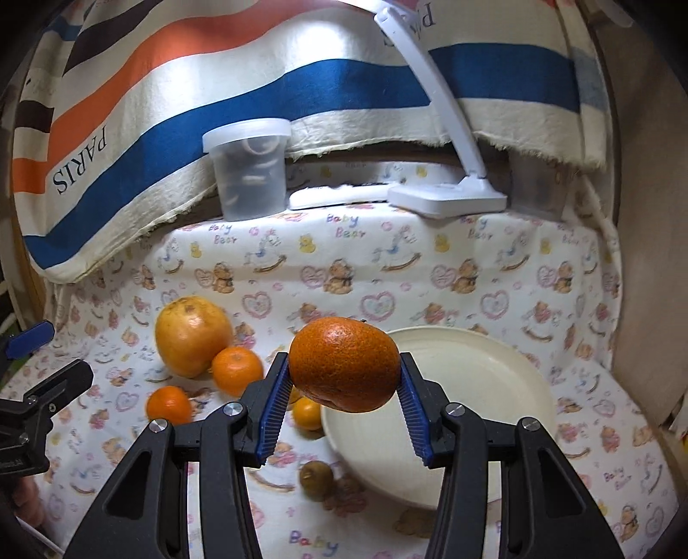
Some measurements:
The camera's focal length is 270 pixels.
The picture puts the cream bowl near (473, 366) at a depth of 9.2 in.
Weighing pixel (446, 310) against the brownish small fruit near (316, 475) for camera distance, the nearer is the brownish small fruit near (316, 475).
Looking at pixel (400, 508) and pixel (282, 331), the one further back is pixel (282, 331).
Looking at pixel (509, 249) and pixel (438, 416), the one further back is pixel (509, 249).
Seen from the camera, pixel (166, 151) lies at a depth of 8.4 in.
